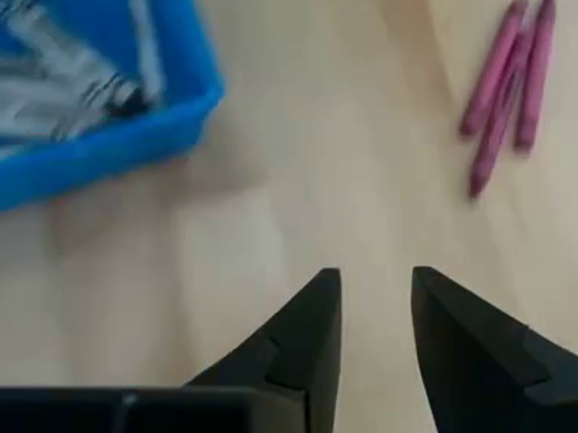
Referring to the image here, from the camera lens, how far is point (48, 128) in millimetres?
204

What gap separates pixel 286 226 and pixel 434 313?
12.4 centimetres

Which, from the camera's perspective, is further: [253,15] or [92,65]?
[253,15]

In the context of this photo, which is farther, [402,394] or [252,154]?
[252,154]

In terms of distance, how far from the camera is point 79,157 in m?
0.159

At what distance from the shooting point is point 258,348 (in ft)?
0.225

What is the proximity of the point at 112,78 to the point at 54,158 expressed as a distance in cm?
5.8

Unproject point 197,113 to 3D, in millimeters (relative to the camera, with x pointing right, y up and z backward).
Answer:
(-29, 33, -160)

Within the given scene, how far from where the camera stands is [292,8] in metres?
0.232

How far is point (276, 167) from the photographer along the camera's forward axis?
0.213 meters

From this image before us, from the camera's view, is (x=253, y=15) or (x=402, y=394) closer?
(x=402, y=394)

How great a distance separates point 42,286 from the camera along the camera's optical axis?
0.658ft

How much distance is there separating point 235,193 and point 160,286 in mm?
48

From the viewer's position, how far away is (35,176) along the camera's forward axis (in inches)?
6.84

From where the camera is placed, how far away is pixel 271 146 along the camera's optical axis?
21.6cm

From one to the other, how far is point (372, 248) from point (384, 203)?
0.021m

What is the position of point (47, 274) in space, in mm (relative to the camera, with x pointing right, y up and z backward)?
(-94, -23, -202)

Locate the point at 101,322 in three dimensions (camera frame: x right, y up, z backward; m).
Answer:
(-0.072, -0.041, -0.198)

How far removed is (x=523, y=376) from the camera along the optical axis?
0.059 m

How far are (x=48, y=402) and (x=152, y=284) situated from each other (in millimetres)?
170

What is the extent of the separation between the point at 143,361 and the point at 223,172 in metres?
0.082
